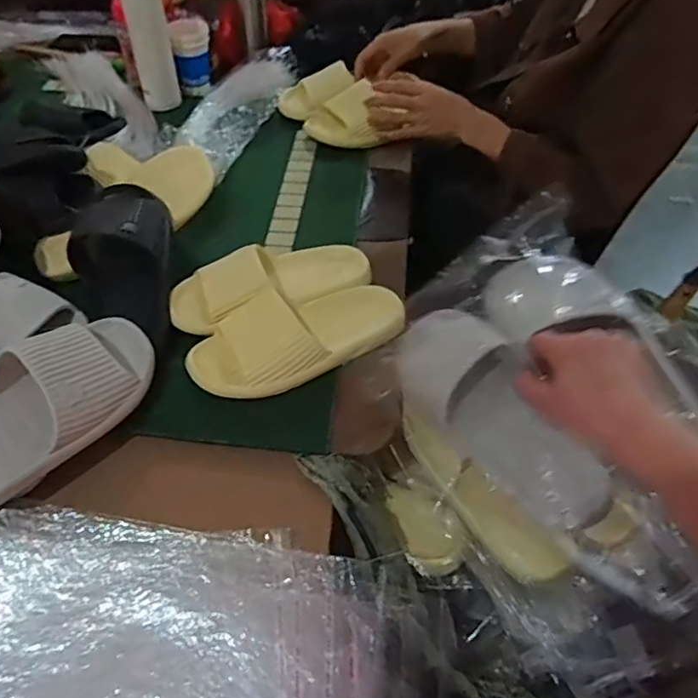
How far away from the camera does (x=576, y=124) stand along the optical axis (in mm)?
848

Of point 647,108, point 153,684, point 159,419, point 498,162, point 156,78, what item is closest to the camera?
point 153,684

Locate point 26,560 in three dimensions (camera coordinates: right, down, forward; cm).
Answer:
(-28.1, 18.4, 45.5)

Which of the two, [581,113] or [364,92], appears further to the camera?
[364,92]

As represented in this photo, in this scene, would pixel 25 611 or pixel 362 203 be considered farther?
pixel 362 203

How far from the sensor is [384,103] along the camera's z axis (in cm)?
91.5

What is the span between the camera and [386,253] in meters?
0.788

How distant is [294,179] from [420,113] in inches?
8.53

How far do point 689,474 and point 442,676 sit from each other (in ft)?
0.934

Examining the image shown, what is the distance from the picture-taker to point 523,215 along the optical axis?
59.1 centimetres

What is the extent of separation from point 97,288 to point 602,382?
1.737 ft

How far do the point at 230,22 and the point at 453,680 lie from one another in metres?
1.164

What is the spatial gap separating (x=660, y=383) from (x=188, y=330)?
47.2 cm

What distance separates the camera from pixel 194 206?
734mm

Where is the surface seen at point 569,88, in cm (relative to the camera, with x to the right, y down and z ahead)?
(29.6, -35.1, 84.3)

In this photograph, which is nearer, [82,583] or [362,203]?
[82,583]

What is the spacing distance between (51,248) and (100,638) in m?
0.502

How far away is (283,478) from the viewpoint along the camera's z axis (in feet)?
1.883

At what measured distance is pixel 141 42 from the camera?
0.966m

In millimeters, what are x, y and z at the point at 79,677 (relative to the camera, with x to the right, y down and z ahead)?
(-213, 259, 407)

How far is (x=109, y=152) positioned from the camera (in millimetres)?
841

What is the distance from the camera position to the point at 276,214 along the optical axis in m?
0.839

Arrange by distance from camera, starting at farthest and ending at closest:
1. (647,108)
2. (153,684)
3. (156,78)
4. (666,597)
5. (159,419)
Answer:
(156,78) → (647,108) → (159,419) → (666,597) → (153,684)
